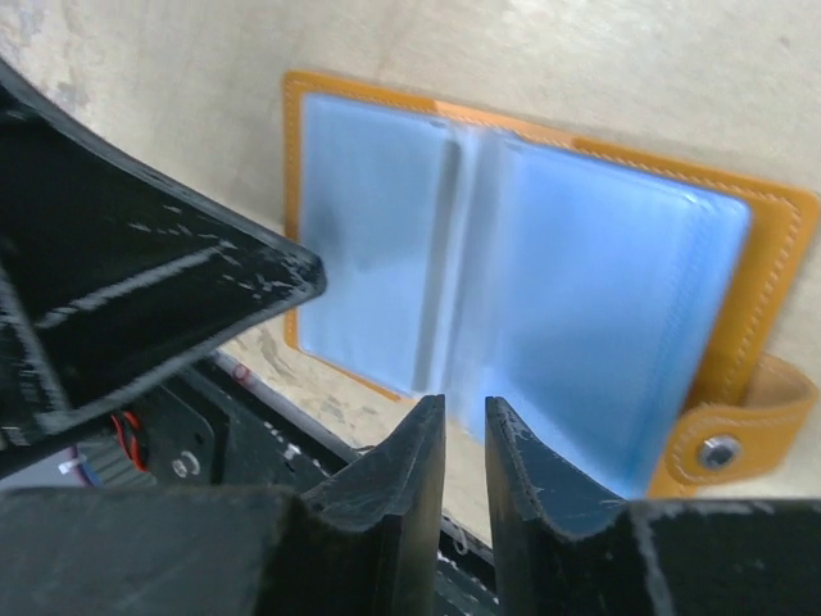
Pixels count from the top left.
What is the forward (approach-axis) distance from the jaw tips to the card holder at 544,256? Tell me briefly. 27 millimetres ahead.
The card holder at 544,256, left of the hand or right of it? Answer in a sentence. The answer is right.
